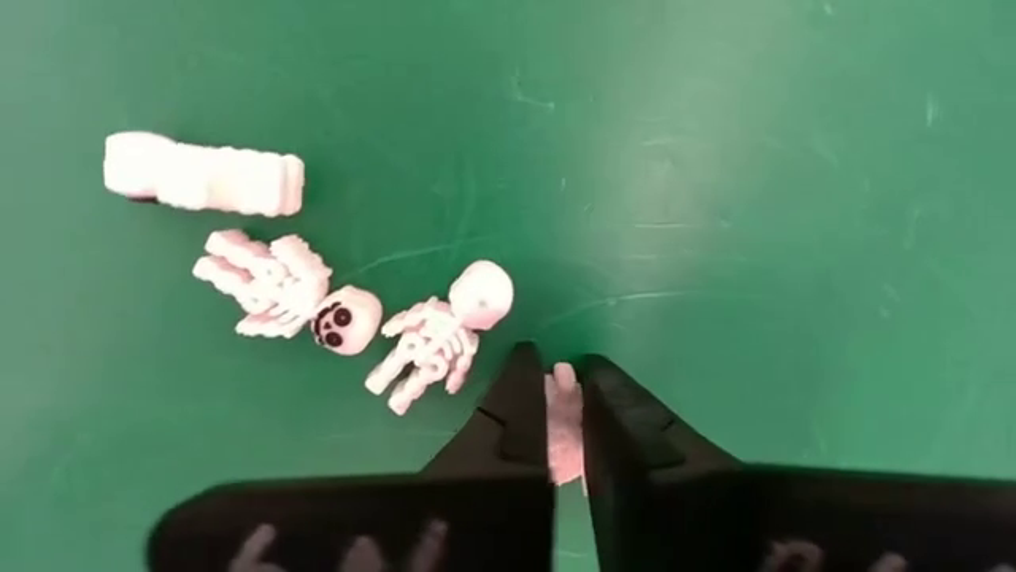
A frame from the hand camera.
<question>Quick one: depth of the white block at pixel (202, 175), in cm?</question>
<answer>9.6 cm.</answer>
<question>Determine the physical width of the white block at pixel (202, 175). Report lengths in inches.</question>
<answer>0.5 in or so.</answer>
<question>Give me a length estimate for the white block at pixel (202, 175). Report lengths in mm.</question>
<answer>Approximately 37 mm.</answer>
